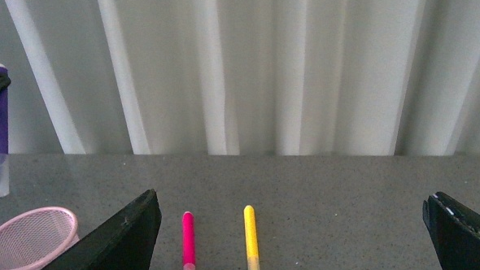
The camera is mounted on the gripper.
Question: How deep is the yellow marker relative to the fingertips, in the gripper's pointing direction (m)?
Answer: Around 0.257 m to go.

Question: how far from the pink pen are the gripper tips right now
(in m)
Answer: My estimate: 0.397 m.

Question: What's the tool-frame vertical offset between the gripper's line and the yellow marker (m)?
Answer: About 0.290 m down.

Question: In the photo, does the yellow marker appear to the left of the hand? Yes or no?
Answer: Yes

